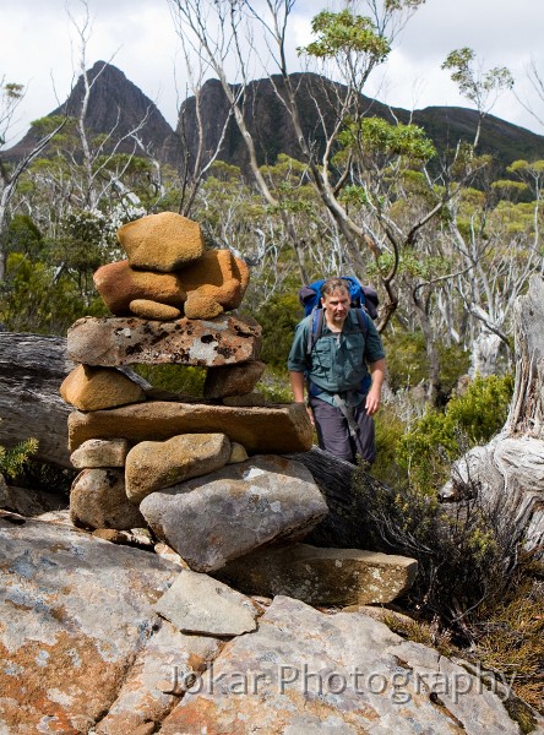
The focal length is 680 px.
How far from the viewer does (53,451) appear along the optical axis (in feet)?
14.0

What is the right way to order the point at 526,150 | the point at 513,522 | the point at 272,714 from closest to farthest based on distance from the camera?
the point at 272,714
the point at 513,522
the point at 526,150

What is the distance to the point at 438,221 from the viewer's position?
20953 mm

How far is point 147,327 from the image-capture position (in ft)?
10.7

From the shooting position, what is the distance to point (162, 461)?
10.2 ft

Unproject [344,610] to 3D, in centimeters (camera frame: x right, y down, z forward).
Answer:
(32, 108, 301)

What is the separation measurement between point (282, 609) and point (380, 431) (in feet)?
15.8

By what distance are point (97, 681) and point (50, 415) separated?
2.27 m

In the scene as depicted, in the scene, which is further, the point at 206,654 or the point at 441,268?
the point at 441,268

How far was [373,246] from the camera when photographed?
30.6ft

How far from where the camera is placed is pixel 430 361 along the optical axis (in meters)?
12.8

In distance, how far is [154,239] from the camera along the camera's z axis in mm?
3273

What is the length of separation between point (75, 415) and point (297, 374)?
148cm

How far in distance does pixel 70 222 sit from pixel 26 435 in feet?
39.1

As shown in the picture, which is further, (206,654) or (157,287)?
(157,287)

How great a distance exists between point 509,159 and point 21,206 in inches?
1813

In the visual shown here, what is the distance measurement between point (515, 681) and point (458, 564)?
0.64 m

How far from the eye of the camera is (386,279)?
9.02m

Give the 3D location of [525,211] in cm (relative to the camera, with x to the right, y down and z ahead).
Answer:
(1130, -698, 3025)

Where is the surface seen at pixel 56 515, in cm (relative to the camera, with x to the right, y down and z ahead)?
(-118, 81, 371)

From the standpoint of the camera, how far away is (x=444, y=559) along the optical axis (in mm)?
3264

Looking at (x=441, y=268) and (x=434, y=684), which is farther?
(x=441, y=268)

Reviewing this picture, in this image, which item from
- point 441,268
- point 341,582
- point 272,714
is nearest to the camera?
point 272,714
